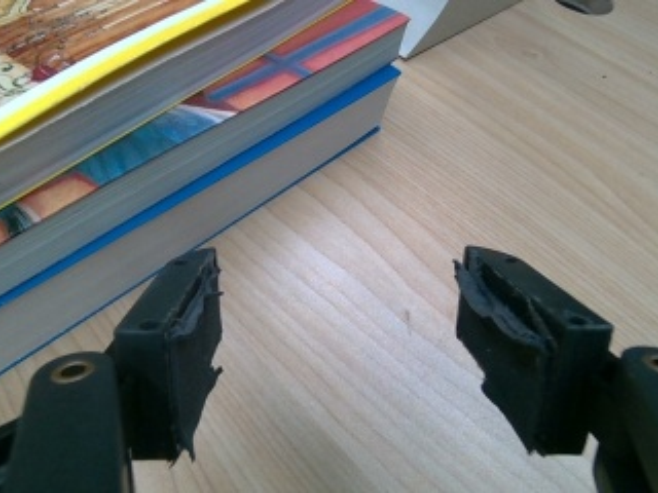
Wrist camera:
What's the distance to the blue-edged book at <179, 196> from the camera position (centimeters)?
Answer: ~14.4 cm
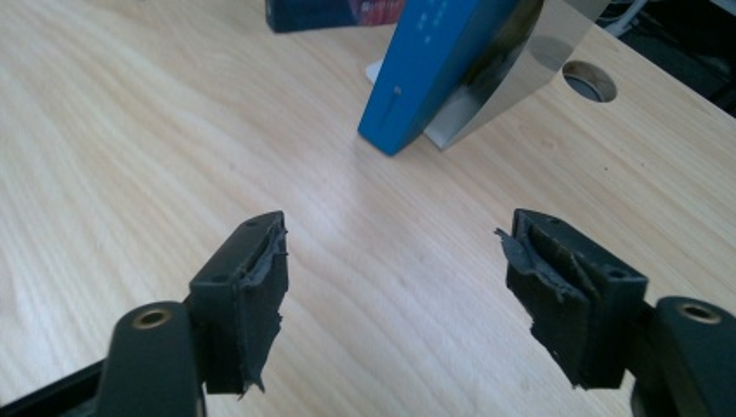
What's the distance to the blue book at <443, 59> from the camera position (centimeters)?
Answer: ~17.7 cm
